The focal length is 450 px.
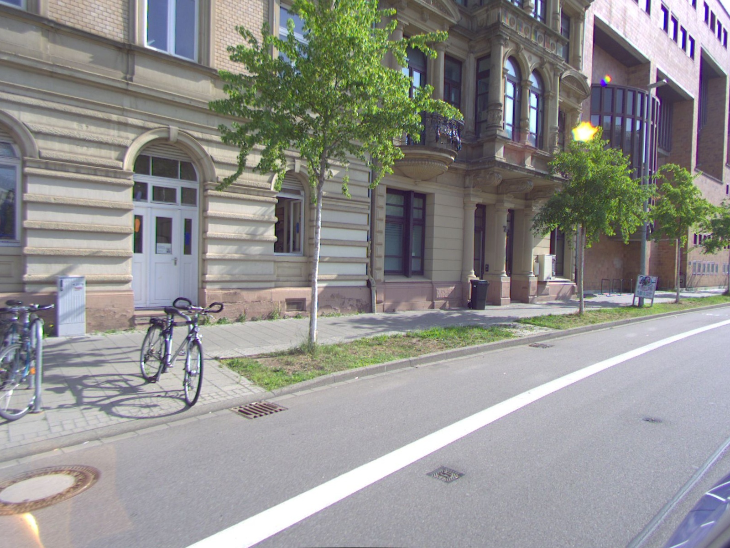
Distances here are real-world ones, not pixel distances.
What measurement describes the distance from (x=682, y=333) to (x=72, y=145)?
14068 mm

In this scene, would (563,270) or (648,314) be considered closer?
(648,314)

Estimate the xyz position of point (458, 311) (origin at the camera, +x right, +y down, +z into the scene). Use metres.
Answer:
(2.78, 1.06, 13.58)

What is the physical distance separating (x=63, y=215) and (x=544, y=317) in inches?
467

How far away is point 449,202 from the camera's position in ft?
47.5

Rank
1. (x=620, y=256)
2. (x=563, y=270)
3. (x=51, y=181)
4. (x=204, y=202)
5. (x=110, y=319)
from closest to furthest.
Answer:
1. (x=51, y=181)
2. (x=110, y=319)
3. (x=204, y=202)
4. (x=563, y=270)
5. (x=620, y=256)

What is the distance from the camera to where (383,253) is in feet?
42.0

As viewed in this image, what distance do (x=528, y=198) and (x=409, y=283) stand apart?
6932 millimetres

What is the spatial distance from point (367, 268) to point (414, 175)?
3074mm

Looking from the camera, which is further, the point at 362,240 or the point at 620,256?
the point at 620,256

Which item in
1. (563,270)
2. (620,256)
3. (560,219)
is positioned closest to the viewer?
(560,219)

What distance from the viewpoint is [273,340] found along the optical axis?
27.6 feet

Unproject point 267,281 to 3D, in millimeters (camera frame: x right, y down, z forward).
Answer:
(-2304, 186, 10693)

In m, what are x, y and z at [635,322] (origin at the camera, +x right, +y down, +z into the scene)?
(8.13, 1.40, 13.81)

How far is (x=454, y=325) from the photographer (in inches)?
414

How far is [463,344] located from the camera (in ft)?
29.2

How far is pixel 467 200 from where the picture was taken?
14970 millimetres

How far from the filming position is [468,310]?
45.7ft

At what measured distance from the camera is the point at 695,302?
2112 cm

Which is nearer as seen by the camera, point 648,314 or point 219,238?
point 219,238

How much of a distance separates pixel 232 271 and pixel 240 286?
1.22 feet

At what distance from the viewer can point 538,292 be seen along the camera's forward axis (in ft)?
58.7

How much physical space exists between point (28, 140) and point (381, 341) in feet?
23.1
